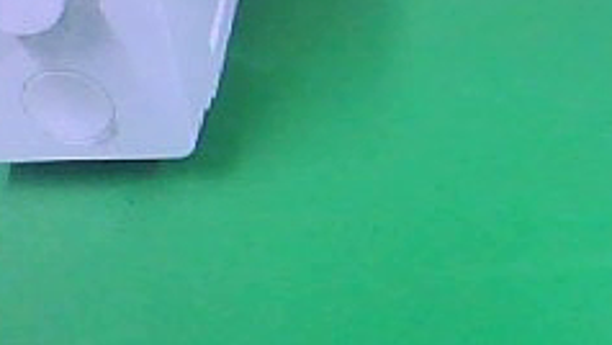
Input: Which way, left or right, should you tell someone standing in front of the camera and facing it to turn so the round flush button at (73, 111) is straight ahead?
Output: Right
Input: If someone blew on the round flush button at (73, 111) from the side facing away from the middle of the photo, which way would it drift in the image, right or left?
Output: Right
